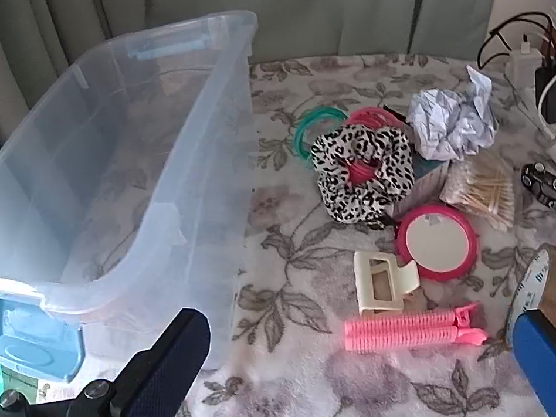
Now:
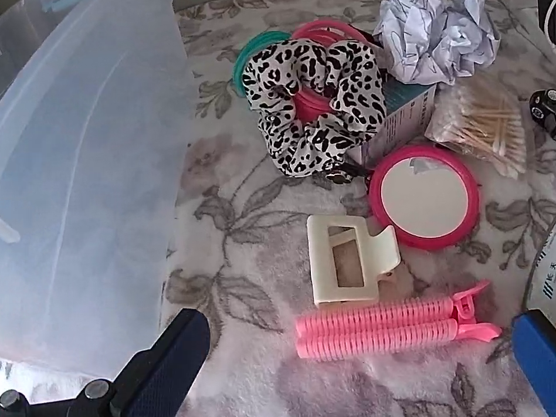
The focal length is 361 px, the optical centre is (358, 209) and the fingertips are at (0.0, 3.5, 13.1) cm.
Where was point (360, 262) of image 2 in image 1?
[390, 285]
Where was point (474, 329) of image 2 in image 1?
[470, 332]
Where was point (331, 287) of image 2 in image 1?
[371, 300]
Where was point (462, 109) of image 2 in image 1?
[467, 179]
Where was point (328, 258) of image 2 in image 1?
[369, 281]
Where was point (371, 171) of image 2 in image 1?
[399, 222]
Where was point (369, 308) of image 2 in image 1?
[396, 316]
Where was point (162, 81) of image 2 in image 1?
[234, 137]
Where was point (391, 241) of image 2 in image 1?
[414, 271]
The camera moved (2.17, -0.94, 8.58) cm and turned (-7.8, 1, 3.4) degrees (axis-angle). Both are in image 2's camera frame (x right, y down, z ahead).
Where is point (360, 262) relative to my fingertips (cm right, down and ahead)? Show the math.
Match in image 1: (390, 285)
Lens distortion: small
With the camera's turn undone = (390, 285) rotated by (7.8, -1, -3.4) degrees = (386, 233)
Disparity in y = 233 - 262 = -29 px
Pixels from centre = 233 - 209 = 24 px
Depth = (focal length * move down - pixels from centre * move ahead) / disparity = (361 * (-0.94) - 24 * 8.58) / (-29) = (-339.34 - 205.92) / (-29) = -545.26 / (-29) = 18.8 cm
Right of the camera = (x - centre x) * depth / focal length = (360 - 358) * 18.8 / 361 = 0.1 cm
Down from the camera = (y - centre y) * depth / focal length = (262 - 209) * 18.8 / 361 = 2.8 cm
Offset = (right, down, depth) - fingertips = (0.1, 2.8, 18.8) - (0.0, 3.5, 13.1) = (0.1, -0.7, 5.7) cm
Is that point where the fingertips would close? no
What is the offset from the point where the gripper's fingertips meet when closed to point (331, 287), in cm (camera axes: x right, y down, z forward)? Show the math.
Match in image 1: (371, 300)
Lens distortion: small
With the camera's turn undone = (371, 300) rotated by (7.8, -1, -3.4) degrees = (368, 248)
Disparity in y = 248 - 287 = -39 px
Pixels from centre = 248 - 209 = 39 px
Depth = (focal length * move down - pixels from centre * move ahead) / disparity = (361 * (-0.94) - 39 * 8.58) / (-39) = (-339.34 - 334.62) / (-39) = -673.96 / (-39) = 17.3 cm
Right of the camera = (x - centre x) * depth / focal length = (331 - 358) * 17.3 / 361 = -1.3 cm
Down from the camera = (y - centre y) * depth / focal length = (287 - 209) * 17.3 / 361 = 3.7 cm
Offset = (right, down, depth) - fingertips = (-1.3, 3.7, 17.3) - (0.0, 3.5, 13.1) = (-1.3, 0.2, 4.2) cm
Is that point where the fingertips would close? no
